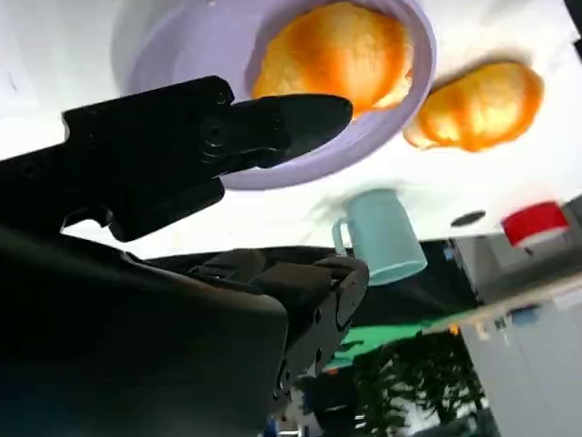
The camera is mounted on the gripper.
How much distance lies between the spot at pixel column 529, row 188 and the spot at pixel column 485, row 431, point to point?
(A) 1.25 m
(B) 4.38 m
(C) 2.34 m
(B) 4.38 m
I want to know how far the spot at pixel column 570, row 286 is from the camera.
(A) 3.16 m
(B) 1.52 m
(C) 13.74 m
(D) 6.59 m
(B) 1.52 m
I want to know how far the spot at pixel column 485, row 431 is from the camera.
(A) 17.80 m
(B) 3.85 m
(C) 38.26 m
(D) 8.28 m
(B) 3.85 m
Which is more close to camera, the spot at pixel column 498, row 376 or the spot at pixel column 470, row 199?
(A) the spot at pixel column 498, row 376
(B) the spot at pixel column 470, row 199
(B) the spot at pixel column 470, row 199
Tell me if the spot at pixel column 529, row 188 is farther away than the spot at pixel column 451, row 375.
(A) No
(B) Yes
(A) No
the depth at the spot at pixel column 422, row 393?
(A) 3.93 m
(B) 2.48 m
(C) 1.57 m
(A) 3.93 m
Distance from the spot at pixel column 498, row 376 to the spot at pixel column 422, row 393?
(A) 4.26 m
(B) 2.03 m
(B) 2.03 m
